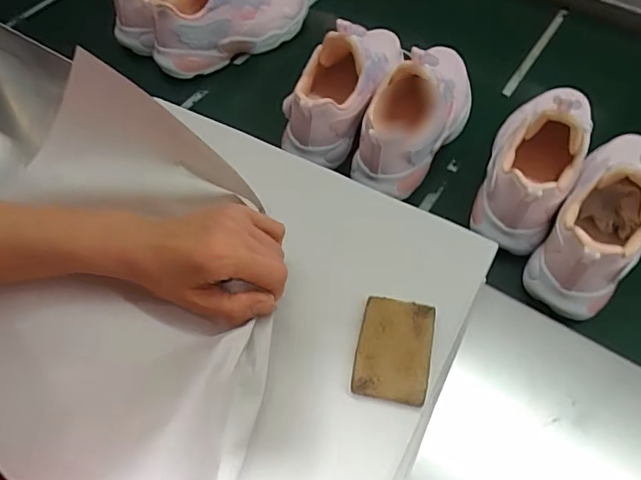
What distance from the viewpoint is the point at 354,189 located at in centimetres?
43.7

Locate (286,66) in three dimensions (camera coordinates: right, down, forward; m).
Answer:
(-0.044, -0.224, 0.648)

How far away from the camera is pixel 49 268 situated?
360mm

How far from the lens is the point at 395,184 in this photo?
1.673ft

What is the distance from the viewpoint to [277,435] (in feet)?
1.075

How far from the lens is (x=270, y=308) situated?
1.067 feet

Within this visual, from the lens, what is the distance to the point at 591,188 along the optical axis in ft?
1.425

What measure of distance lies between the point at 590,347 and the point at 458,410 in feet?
1.139

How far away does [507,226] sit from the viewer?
46.8 centimetres

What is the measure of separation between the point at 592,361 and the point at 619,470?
231 millimetres

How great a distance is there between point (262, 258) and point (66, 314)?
166 millimetres

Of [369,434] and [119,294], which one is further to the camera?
[119,294]

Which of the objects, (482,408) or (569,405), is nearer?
(569,405)

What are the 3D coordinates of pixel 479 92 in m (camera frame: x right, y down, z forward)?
(0.322, -0.300, 1.010)

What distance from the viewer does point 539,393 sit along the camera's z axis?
1.107 metres

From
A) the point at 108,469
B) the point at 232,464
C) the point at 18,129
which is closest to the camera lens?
the point at 108,469

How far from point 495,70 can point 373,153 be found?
0.590 meters

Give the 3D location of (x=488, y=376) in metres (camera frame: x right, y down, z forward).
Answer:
(0.391, 0.318, 1.149)

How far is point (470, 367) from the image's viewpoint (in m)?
1.163

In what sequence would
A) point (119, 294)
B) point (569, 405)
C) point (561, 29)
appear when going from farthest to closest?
point (569, 405) → point (561, 29) → point (119, 294)

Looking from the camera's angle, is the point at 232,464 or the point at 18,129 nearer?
the point at 232,464

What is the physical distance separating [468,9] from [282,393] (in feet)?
2.468

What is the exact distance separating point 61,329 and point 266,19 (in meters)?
0.459
